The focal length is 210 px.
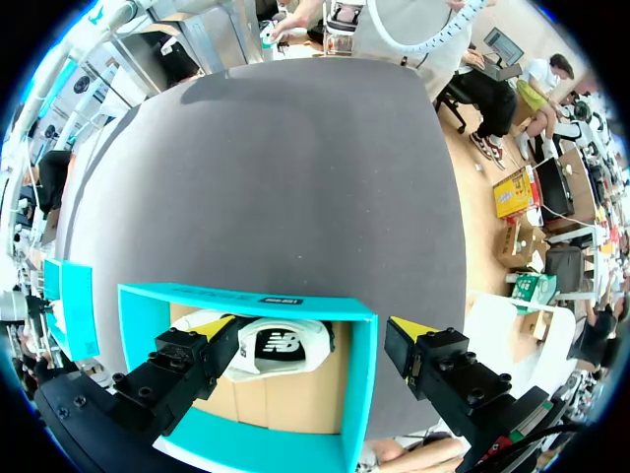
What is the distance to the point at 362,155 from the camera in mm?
375

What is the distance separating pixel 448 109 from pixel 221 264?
1996 millimetres

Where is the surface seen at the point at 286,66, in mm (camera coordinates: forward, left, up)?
(433, 74, 495)

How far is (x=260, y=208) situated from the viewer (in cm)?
36.6

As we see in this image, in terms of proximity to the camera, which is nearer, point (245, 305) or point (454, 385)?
point (454, 385)

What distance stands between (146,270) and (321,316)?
42.0 cm

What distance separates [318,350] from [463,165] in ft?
5.235

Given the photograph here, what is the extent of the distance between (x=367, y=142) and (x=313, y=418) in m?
0.557

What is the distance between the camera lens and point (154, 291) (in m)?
0.215

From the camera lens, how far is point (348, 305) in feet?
0.835

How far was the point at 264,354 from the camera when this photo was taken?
0.274 meters

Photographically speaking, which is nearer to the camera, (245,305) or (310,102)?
(245,305)

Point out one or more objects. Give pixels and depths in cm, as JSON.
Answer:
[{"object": "shoe", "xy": [281, 347], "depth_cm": 27.7}]

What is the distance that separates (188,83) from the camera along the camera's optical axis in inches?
17.82

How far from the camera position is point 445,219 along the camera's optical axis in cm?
34.9

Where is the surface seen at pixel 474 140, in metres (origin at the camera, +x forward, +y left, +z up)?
(1.148, -1.304, 0.813)

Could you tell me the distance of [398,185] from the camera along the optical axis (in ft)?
1.191

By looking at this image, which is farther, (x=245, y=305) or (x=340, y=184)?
(x=340, y=184)
